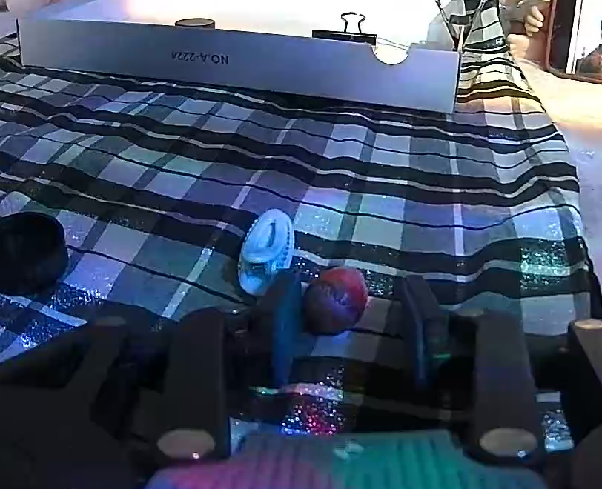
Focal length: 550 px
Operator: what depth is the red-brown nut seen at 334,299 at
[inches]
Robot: Depth: 6.1 inches.
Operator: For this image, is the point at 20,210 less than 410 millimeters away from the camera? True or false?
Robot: true
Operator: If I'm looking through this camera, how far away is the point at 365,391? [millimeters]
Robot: Roughly 149 millimeters.
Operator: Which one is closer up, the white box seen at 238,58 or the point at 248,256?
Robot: The point at 248,256, it seems.
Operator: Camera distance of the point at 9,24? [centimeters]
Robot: 46.6 centimeters or so.
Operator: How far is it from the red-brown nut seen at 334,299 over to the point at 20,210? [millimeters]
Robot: The distance is about 138 millimeters.
